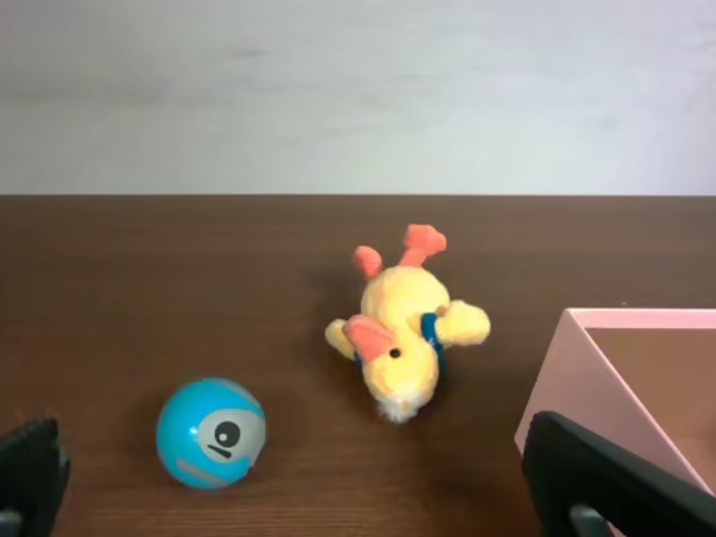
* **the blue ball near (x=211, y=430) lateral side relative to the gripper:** left
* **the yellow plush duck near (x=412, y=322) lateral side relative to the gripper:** right
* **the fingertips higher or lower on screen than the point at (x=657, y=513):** higher
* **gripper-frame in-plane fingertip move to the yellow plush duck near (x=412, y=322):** right: 76 millimeters; down: 104 millimeters
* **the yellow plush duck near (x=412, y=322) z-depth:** 327 millimeters
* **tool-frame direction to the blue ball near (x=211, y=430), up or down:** down
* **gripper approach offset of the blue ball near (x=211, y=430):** 109 millimeters
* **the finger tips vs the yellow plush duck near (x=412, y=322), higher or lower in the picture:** lower
